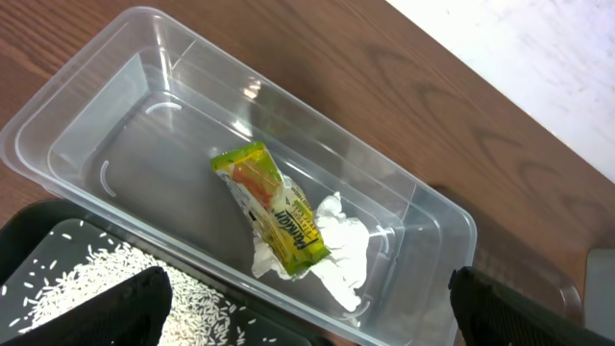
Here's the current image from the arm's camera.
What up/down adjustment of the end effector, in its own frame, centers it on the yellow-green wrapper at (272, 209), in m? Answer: 0.082 m down
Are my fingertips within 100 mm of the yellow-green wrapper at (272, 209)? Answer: no
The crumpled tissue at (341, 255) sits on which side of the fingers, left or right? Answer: right
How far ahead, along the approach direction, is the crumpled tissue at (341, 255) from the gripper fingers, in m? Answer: around 0.161 m
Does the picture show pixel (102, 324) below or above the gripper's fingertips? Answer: below
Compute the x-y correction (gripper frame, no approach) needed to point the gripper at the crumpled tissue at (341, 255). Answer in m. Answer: 0.030 m right; 0.127 m down
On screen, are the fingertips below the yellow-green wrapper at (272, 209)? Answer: yes
